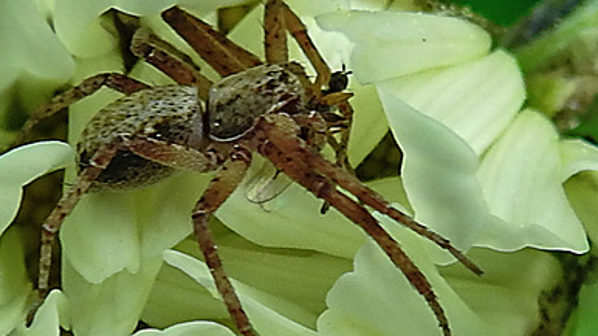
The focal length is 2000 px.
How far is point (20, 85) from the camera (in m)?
0.045
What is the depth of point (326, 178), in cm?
4.5
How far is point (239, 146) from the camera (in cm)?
5.0
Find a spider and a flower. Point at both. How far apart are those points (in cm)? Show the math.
Spider: at (230, 144), depth ~ 5.0 cm
Flower: at (298, 270), depth ~ 4.4 cm
Difference in the image plane ~ 0.3 cm
Depth difference = 5.0 - 4.4 = 0.6 cm
Total distance = sqrt(difference in the image plane**2 + depth difference**2) = sqrt(0.3**2 + 0.6**2) = 0.7 cm
